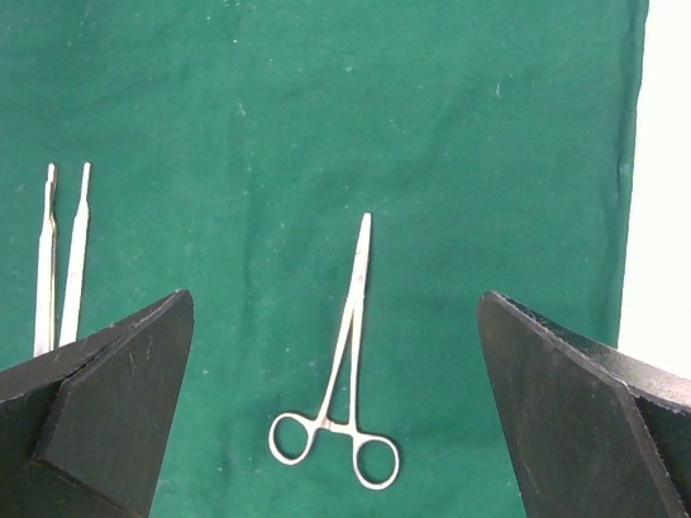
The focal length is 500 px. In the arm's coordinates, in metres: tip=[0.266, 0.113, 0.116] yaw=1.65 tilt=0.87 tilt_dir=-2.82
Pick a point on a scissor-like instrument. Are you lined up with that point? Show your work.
Scissor-like instrument: pixel (352, 312)
Where the gripper would land, going straight down: (394, 273)
Gap right in the image ≈ -0.022 m
Gap up in the image ≈ -0.020 m
Image right, in the arm's axes = (cos(yaw), sin(yaw)) = (cos(1.65), sin(1.65)) = (-0.079, 0.997)
Image up, in the arm's axes = (-sin(yaw), cos(yaw)) = (-0.997, -0.079)
Move = gap right · image right + gap up · image up = -0.022 · (-0.079, 0.997) + (-0.020) · (-0.997, -0.079) = (0.022, -0.020) m
Target = tip + move = (0.266, 0.113) + (0.022, -0.020) = (0.288, 0.093) m
Length of the move = √(0.022² + (-0.020)²) = 0.030 m
Lined up (within 0.02 m)? 0.030 ≥ 0.02, so no
